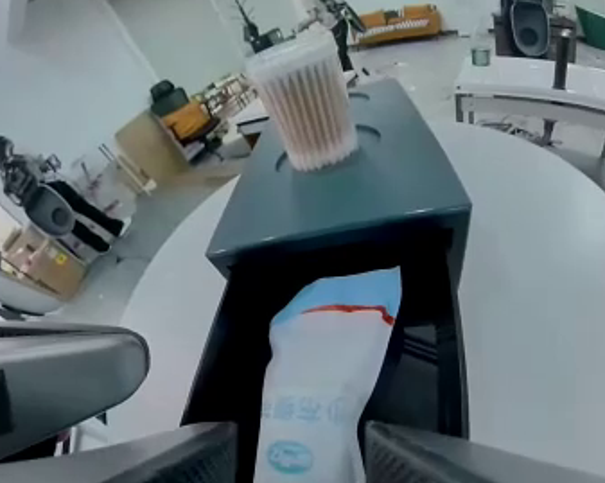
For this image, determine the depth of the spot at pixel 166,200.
I'd say 2.86 m.
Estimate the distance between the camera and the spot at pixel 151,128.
It's roughly 3.27 m from the lens.
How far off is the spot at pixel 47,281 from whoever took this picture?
Somewhere near 1.99 m.
